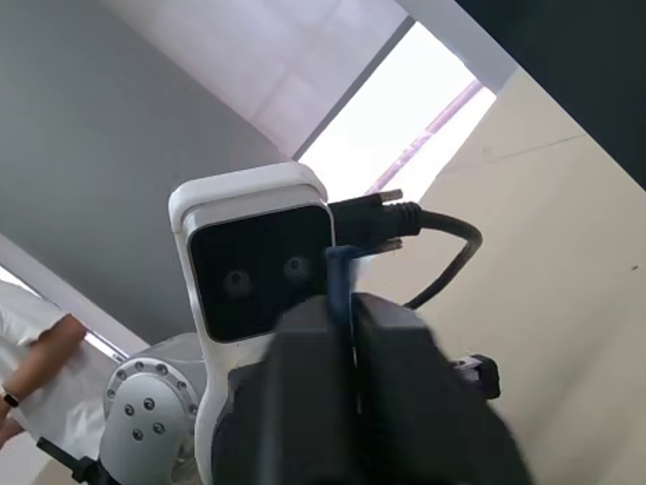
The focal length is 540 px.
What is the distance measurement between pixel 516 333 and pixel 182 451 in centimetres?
20.4

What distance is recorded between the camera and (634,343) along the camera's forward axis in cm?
25.2

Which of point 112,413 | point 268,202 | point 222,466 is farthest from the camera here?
point 112,413

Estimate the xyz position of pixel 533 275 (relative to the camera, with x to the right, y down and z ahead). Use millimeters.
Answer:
(136, 22, 363)

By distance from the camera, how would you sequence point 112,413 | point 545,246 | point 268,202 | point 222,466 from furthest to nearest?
point 545,246 > point 112,413 > point 268,202 > point 222,466

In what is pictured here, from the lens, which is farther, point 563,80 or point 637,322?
point 637,322

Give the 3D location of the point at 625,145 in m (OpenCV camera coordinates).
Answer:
(0.092, -0.029, 0.173)

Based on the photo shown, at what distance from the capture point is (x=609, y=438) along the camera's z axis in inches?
8.88

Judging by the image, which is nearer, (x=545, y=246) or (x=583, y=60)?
(x=583, y=60)

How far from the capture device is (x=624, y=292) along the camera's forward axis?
0.280 meters

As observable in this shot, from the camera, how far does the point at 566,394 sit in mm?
262

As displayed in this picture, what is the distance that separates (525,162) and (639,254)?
0.242m

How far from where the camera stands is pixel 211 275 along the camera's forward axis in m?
0.154

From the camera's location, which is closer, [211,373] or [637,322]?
[211,373]

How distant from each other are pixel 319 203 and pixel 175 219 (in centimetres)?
4.2

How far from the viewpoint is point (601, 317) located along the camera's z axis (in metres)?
0.281

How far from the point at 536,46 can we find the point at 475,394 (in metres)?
0.128

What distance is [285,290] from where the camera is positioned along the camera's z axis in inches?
6.53

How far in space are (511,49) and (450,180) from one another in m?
0.525

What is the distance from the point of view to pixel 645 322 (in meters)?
0.255

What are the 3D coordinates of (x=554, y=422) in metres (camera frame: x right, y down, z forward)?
(0.106, 0.083, 0.257)

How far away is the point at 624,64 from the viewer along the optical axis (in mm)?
168

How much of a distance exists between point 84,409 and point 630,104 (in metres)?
1.578
